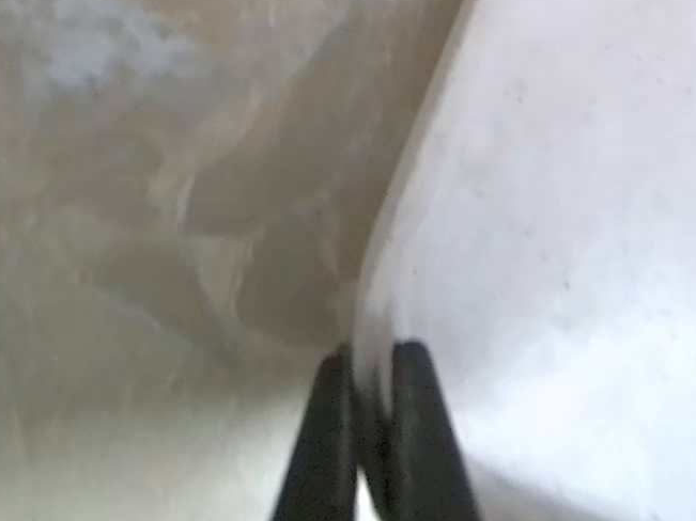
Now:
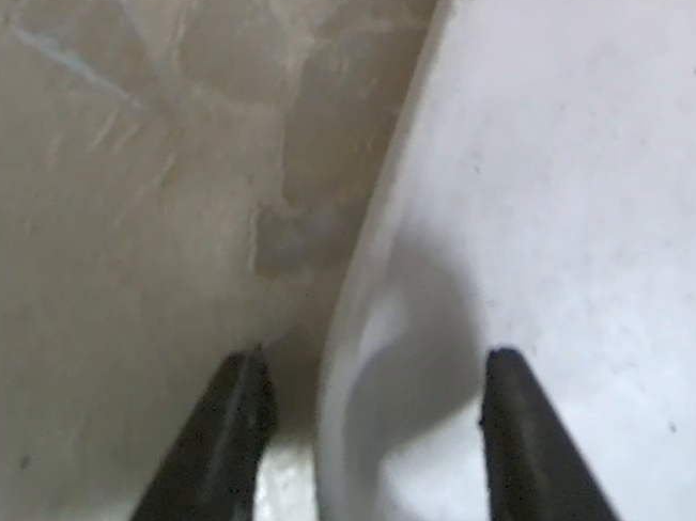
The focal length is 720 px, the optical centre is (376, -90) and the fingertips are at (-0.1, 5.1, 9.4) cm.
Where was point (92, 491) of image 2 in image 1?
out of view
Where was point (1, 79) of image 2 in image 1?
[80, 332]
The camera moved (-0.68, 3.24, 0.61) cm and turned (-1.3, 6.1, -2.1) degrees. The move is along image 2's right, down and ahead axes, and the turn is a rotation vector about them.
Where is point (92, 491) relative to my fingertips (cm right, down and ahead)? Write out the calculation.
Match in image 1: out of view, so can't triangulate
Estimated depth ≈ 9.3 cm
Right of the camera ≈ -3.7 cm
Down from the camera ≈ 7.1 cm
Offset = (right, down, depth) − fingertips = (-3.7, 7.1, 9.3) − (-0.1, 5.1, 9.4) = (-3.6, 2.0, -0.1) cm
Between the fingers? maybe
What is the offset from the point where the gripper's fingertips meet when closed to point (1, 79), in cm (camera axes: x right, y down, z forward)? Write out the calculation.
Match in image 1: (80, 332)
Lens distortion: small
Without the rotation = (80, 332) rotated by (1.3, -6.1, 2.1) degrees = (-25, 319)
Disparity in y = 319 − 79 = 240 px
Pixels from centre = 319 − (-90) = 409 px
Depth = (focal length × move down − pixels from centre × move ahead) / disparity = (720 × 3.24 − 409 × 0.61) / 240 = (2332.8 − 249.49) / 240 = 2083.31 / 240 = 8.7 cm
Right of the camera = (x − centre x) × depth / focal length = (1 − 376) × 8.7 / 720 = -4.5 cm
Down from the camera = (y − centre y) × depth / focal length = (79 − (-90)) × 8.7 / 720 = 2.0 cm
Offset = (right, down, depth) − fingertips = (-4.5, 2.0, 8.7) − (-0.1, 5.1, 9.4) = (-4.4, -3.1, -0.7) cm
Between the fingers? no
